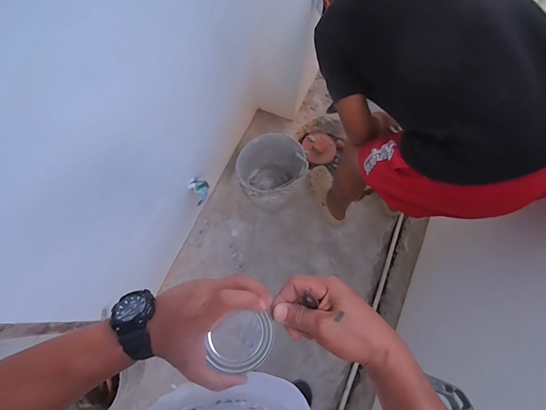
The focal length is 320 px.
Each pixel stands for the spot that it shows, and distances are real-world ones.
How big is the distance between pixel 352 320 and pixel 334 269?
115.4cm

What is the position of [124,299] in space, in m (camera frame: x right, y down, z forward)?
(-0.168, 0.107, 0.362)

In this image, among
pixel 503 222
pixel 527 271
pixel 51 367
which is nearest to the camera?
pixel 51 367

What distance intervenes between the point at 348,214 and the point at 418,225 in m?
0.333

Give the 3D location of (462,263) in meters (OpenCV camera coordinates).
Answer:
(0.594, 0.185, 1.006)

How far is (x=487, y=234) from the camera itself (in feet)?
3.099

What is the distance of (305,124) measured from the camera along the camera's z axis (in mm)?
1663

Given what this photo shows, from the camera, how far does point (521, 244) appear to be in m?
0.826

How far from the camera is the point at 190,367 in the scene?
1.079 feet

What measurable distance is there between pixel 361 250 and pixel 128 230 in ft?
3.316

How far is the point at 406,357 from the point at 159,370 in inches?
49.98

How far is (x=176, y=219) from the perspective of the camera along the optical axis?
4.035ft

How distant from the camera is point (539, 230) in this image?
2.569ft

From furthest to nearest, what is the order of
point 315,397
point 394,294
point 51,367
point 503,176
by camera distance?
point 394,294
point 315,397
point 503,176
point 51,367

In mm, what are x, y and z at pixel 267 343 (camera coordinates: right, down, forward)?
(-7, 155, 358)

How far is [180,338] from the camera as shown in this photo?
0.327 meters

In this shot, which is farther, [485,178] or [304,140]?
[304,140]

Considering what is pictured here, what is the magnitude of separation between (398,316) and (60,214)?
132.0 centimetres

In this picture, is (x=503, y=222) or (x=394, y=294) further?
(x=394, y=294)

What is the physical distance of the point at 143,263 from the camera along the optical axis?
113.2cm

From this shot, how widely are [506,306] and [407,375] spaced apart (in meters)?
0.685

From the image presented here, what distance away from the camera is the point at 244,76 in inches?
50.59

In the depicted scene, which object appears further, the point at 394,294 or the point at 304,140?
the point at 304,140
